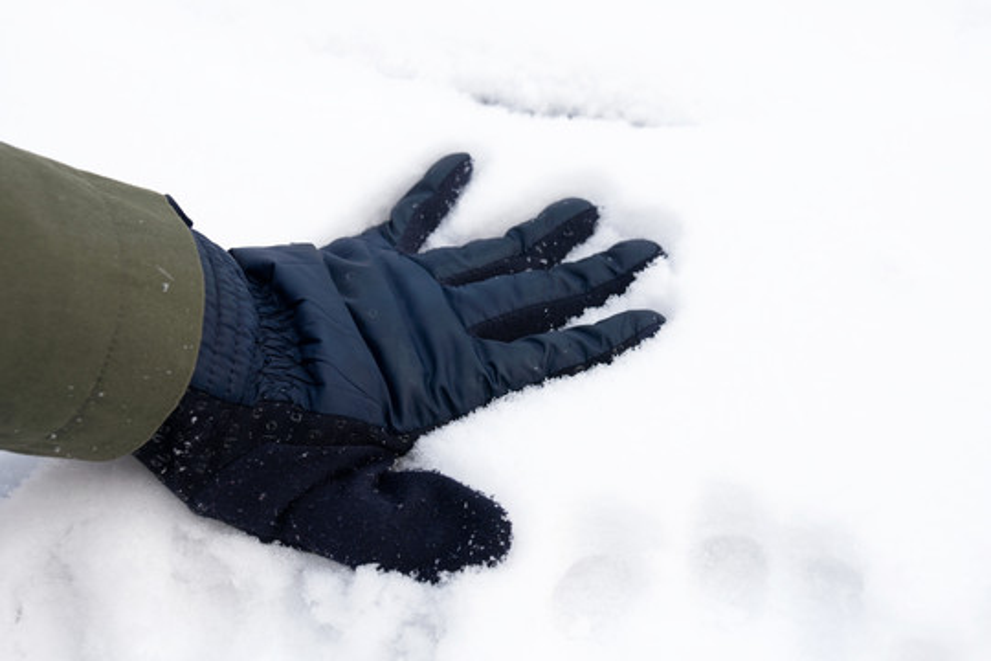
How far is it from the black glove located at column 382, row 375 over to the glove cuff located at column 226, row 329?
A. 7.5 cm
B. 5.1 cm

A

Quick one: depth of the black glove located at column 382, row 375?
A. 7.0 cm
B. 13.7 cm
C. 26.7 cm
D. 52.3 cm

D

